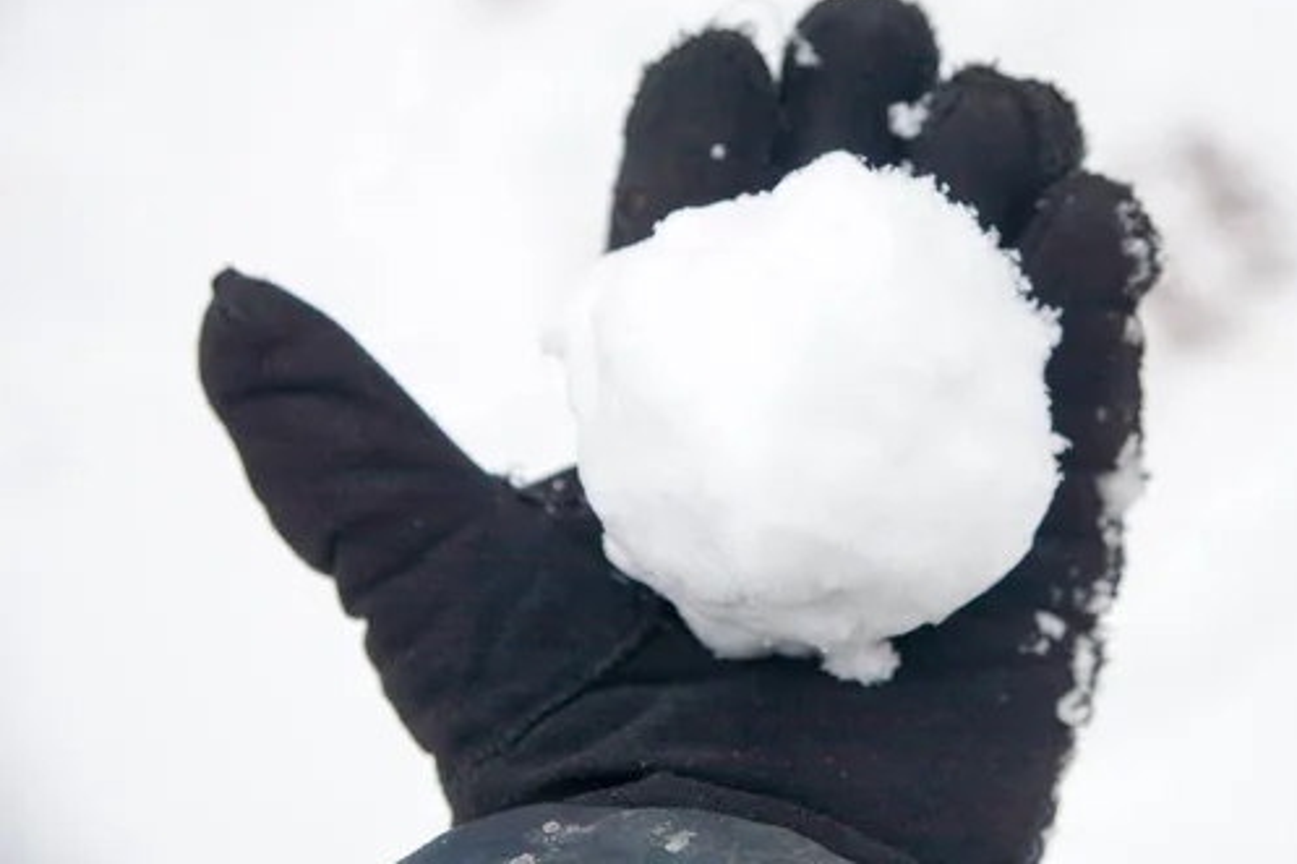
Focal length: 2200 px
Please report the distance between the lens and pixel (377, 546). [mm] 360 mm from the camera.
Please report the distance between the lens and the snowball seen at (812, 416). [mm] 337 mm from the camera.
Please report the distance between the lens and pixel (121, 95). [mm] 449 mm from the camera.
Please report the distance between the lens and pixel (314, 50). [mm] 448 mm from the camera.
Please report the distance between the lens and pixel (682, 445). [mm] 339 mm from the camera.
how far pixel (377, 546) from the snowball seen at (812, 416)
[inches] Somewhere around 3 in.
